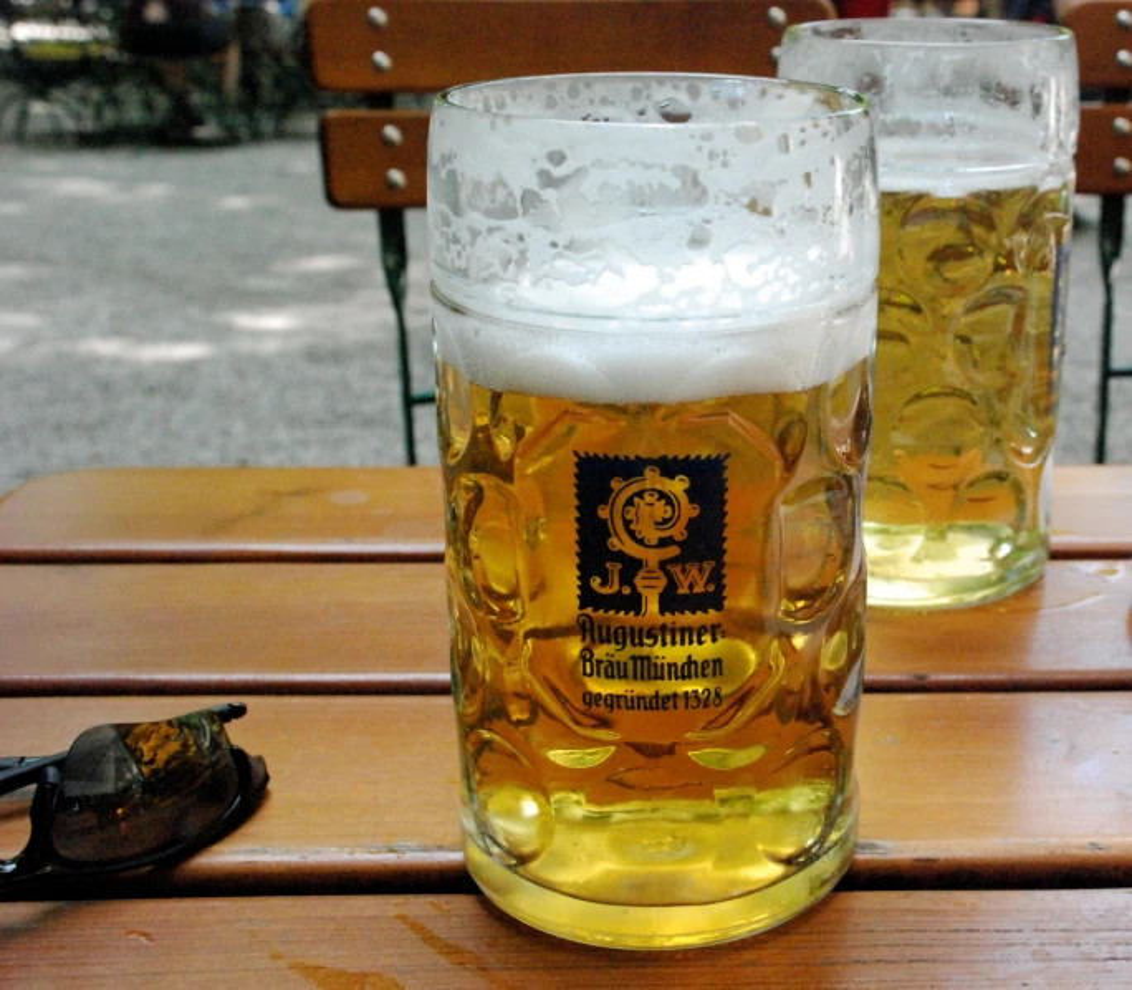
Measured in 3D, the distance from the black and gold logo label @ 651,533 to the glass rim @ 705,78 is 12.4 centimeters.
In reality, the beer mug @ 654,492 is 9.6 centimeters wide.
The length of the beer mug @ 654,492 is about 20.3 centimeters.
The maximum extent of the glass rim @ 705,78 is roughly 10.1 centimeters.
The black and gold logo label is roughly 3.6 centimeters across.
